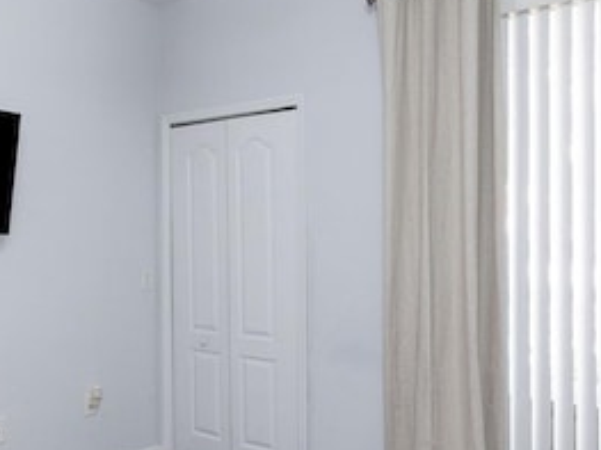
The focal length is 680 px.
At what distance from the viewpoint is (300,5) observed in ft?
11.7

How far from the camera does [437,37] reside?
10.0 feet

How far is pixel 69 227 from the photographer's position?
3.48 metres

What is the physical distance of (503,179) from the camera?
9.59 ft

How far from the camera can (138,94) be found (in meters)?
3.94

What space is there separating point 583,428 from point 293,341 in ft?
4.43

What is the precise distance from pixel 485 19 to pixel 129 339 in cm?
245

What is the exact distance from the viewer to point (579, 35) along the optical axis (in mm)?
2900

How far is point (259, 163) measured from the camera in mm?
3719

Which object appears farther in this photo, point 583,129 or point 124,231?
point 124,231

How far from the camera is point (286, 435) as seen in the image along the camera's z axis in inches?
142

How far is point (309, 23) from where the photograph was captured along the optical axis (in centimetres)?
353

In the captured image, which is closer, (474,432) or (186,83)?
(474,432)

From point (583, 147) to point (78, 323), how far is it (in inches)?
98.0

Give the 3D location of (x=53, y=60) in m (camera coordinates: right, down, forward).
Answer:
(-1.29, -0.86, 3.39)

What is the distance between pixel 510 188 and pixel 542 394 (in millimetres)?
837

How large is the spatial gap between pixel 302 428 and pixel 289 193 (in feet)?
4.00

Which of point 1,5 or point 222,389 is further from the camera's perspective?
point 222,389

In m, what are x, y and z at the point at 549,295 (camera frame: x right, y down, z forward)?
(0.96, 0.29, 2.95)

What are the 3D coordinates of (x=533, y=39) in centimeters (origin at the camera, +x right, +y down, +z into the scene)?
(91, -75, 298)

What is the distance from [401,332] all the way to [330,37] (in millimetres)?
1475
